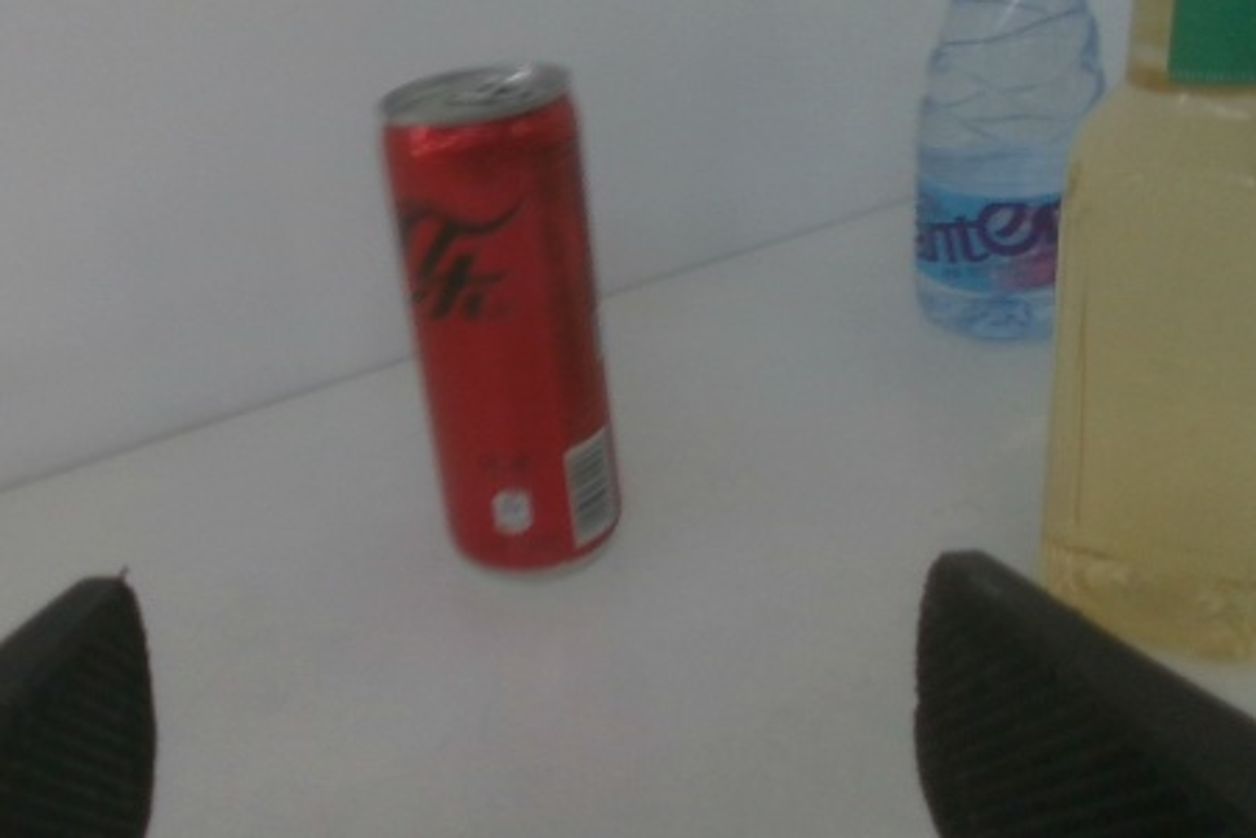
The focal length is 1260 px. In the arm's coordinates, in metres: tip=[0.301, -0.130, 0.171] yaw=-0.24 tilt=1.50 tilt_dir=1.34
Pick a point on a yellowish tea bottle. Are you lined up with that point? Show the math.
Yellowish tea bottle: at (1198, 254)
Where the gripper would land if lowered vertically: below the picture
Offset right in the picture: about 0.148 m
Offset up in the picture: about 0.162 m
Picture right, in the arm's axes = (cos(yaw), sin(yaw)) = (cos(-0.24), sin(-0.24)) = (0.971, -0.238)
Picture up, in the arm's axes = (-sin(yaw), cos(yaw)) = (0.238, 0.971)
Move = offset right * picture right + offset up * picture up = 0.148 * (0.971, -0.238) + 0.162 * (0.238, 0.971) = (0.182, 0.122) m
Goal = tip + move = (0.301, -0.130) + (0.182, 0.122) = (0.483, -0.008) m
Length of the move = sqrt(0.182^2 + 0.122^2) = 0.219 m
Lined up (within 0.02 m)? 0.219 >= 0.02, so no
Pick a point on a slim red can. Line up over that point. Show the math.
Slim red can: at (505, 315)
Where the gripper would land if lowered vertically: below the picture
Offset right in the picture: about -0.007 m
Offset up in the picture: about 0.213 m
Picture right, in the arm's axes = (cos(yaw), sin(yaw)) = (cos(-0.24), sin(-0.24)) = (0.971, -0.238)
Picture up, in the arm's axes = (-sin(yaw), cos(yaw)) = (0.238, 0.971)
Move = offset right * picture right + offset up * picture up = -0.007 * (0.971, -0.238) + 0.213 * (0.238, 0.971) = (0.044, 0.208) m
Goal = tip + move = (0.301, -0.130) + (0.044, 0.208) = (0.345, 0.078) m
Length of the move = sqrt(0.044^2 + 0.208^2) = 0.213 m
Lined up before the move (within 0.02 m)? 0.213 >= 0.02, so no
